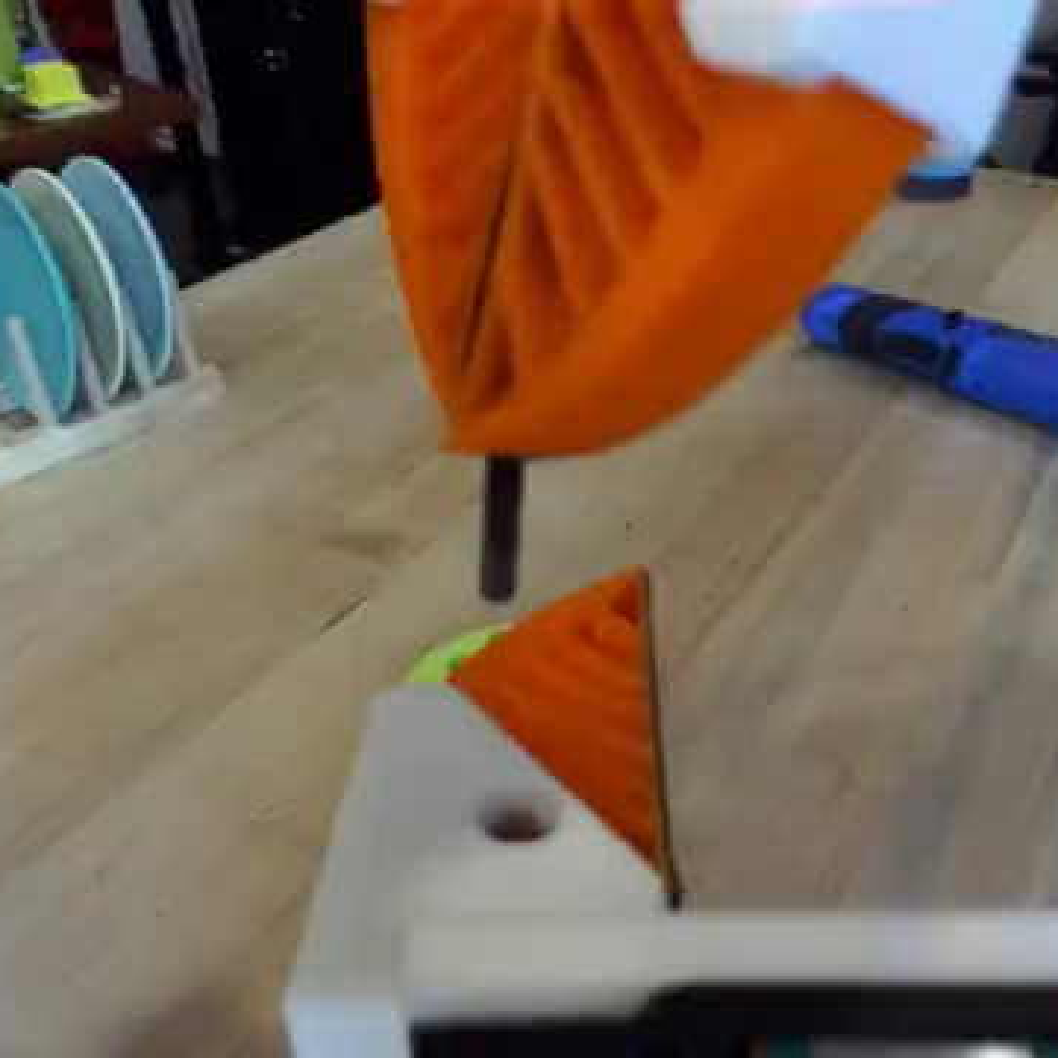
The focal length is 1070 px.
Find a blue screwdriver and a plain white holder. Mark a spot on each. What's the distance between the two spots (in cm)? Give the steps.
Blue screwdriver: at (1047, 380), depth ≈ 54.1 cm
Plain white holder: at (22, 451), depth ≈ 51.1 cm
Difference across the image ≈ 50.2 cm
Depth difference = 54.1 − 51.1 = 3.0 cm
Straight-line distance = √(difference across the image² + depth difference²) = √(50.2² + 3.0²) = 50.3 cm
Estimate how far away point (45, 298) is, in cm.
50.4
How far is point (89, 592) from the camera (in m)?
0.45
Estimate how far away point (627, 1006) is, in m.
0.10
